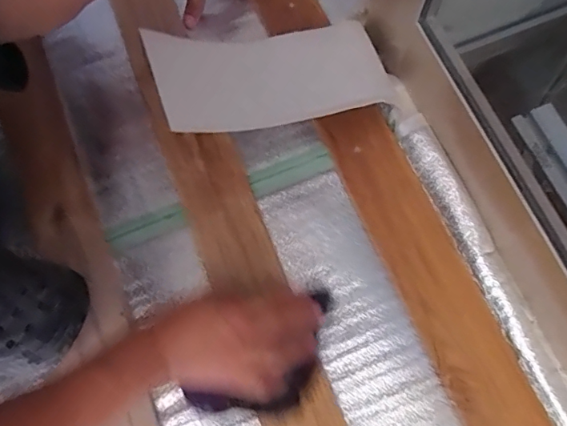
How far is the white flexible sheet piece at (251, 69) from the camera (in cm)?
56.4
